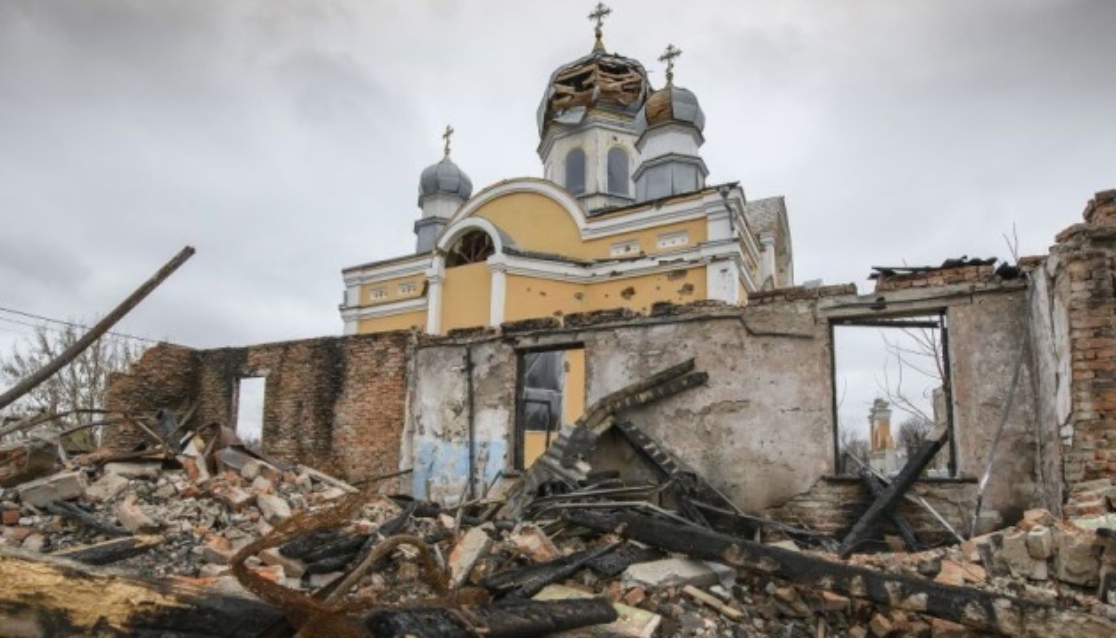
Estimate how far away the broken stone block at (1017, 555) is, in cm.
530.5
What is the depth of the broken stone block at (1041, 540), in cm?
517.6
